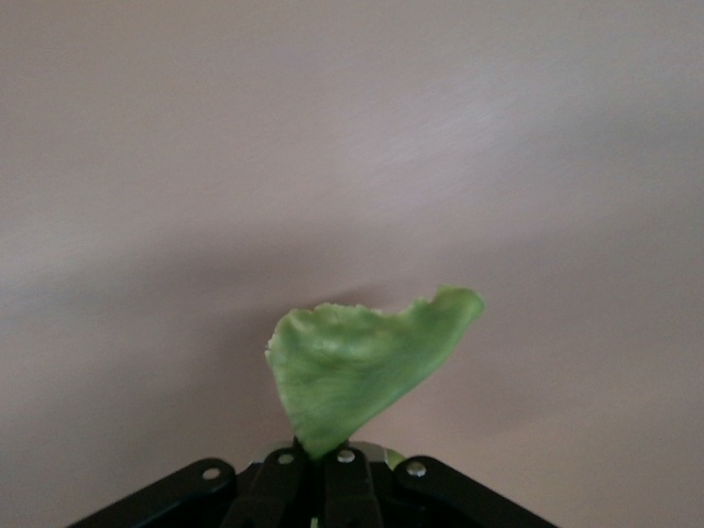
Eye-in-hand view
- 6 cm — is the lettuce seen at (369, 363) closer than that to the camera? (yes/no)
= no
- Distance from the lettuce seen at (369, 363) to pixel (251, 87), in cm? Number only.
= 16.3
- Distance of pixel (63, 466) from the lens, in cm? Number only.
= 24.2
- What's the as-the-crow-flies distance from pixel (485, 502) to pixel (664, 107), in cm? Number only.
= 24.9
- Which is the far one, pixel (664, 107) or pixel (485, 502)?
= pixel (664, 107)
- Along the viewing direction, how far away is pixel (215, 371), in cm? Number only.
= 24.1
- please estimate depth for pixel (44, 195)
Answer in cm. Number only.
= 22.2
